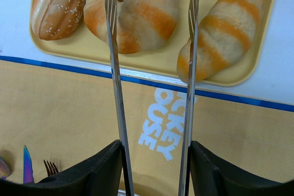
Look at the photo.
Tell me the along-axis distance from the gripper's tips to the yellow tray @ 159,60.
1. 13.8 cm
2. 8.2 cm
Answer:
1
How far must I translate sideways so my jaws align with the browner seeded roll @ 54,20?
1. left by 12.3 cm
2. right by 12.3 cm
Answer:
1
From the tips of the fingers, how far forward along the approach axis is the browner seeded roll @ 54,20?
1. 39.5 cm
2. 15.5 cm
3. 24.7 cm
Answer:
2
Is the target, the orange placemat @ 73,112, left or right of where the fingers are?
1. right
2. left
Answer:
2
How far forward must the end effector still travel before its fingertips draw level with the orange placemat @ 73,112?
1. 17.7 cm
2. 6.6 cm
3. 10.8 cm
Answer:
3
